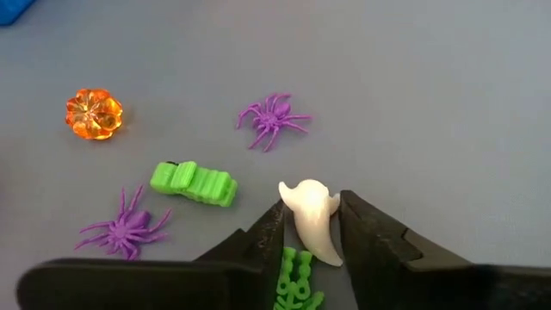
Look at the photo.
I'm trying to figure out how much farther back the purple plastic spider @ x=271, y=118 is than the ribbed green block @ x=194, y=184. Any idea? (Unit: meters) Round it.
Answer: 0.03 metres
I'm trying to figure out how much farther back the point at x=16, y=20 is than the point at x=217, y=277. Any idea?
1: 0.24 metres 2: 0.13 metres
Answer: 2
I'm trying to figure out how much farther back the point at x=343, y=83 is than the point at x=163, y=226. Any idea?
1: 0.03 metres 2: 0.08 metres 3: 0.13 metres 4: 0.05 metres
Answer: 1
Report the depth difference of the point at x=446, y=99 with respect to the point at x=231, y=190. (Unit: meters) Round it.
Answer: 0.03 metres
In this picture, how far from the camera is the point at x=114, y=75?
1: 0.97 metres 2: 0.27 metres 3: 0.51 metres 4: 0.14 metres
Answer: 4
Between the ribbed green block @ x=194, y=184 and the purple plastic spider @ x=271, y=118, what's the distance?
1: 0.05 metres 2: 0.10 metres
Answer: 1
